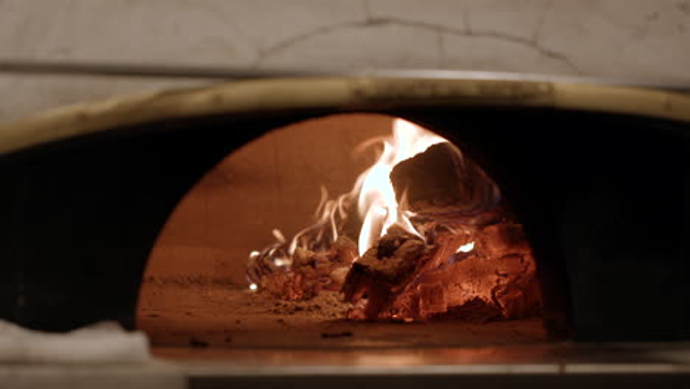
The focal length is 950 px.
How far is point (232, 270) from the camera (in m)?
1.503
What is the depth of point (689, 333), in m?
1.001
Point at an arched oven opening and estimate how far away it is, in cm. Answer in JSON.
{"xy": [344, 246], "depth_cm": 133.5}
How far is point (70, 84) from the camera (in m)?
0.933
